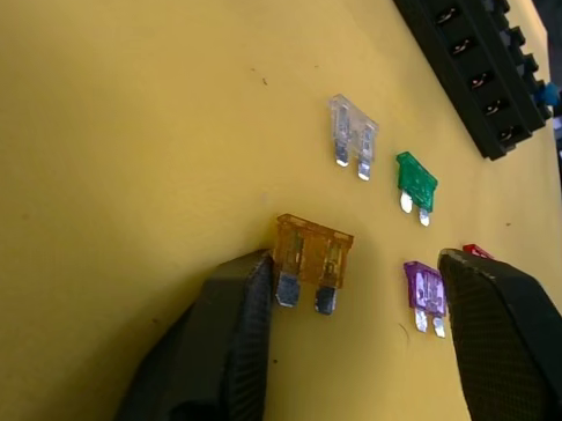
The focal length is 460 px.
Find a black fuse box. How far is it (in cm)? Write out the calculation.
Location: (449, 5)
Opposite edges: (430, 63), (507, 22)
Size in pixels = sqrt((507 - 430)^2 + (63 - 22)^2) = 87 px
Physical size ≈ 3.6 cm
Distance from the camera = focal length * physical size / size in pixels = 460 * 3.6 / 87 = 19.0 cm
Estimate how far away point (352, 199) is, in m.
0.120
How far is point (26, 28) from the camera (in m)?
0.069
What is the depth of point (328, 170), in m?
0.116
